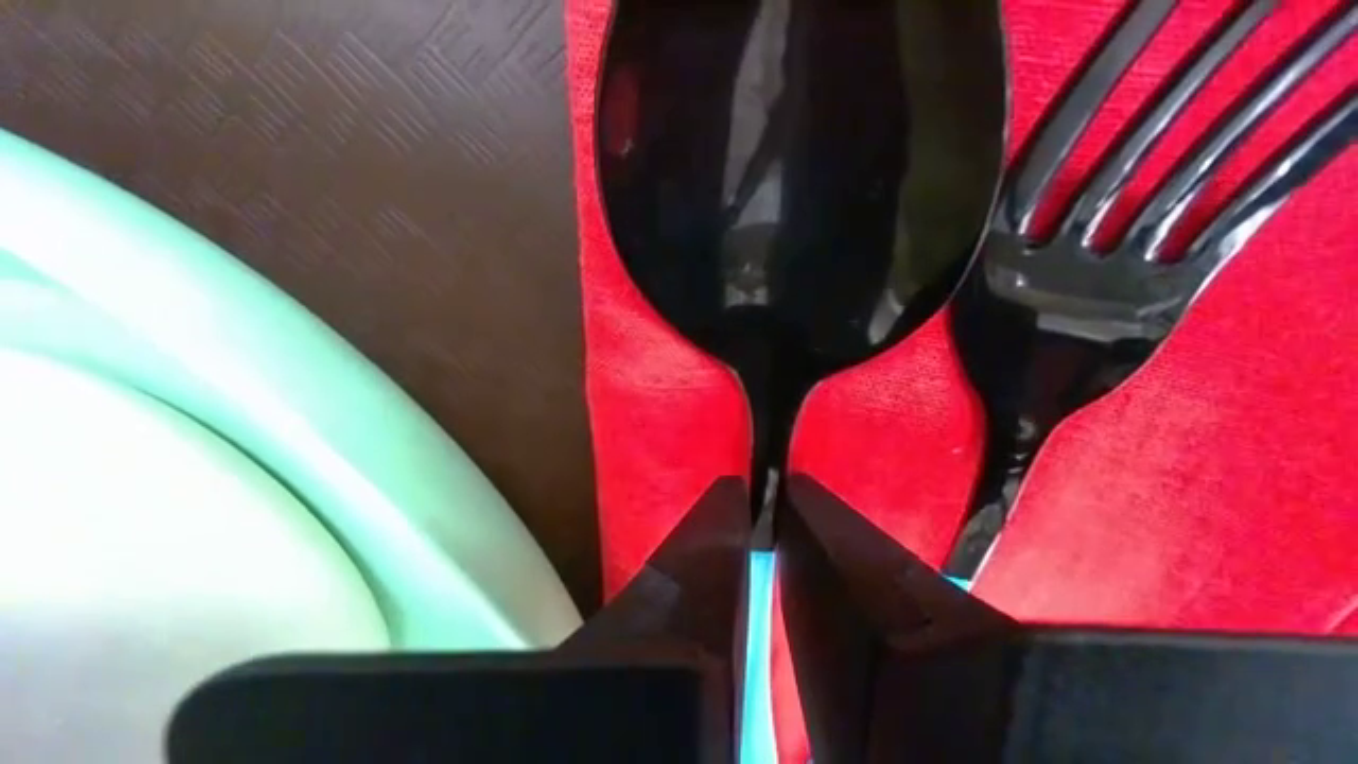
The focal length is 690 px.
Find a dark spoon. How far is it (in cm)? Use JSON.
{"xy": [798, 126], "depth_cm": 8.2}
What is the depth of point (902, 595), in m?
0.065
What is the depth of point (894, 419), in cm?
10.2
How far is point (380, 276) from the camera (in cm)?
11.6
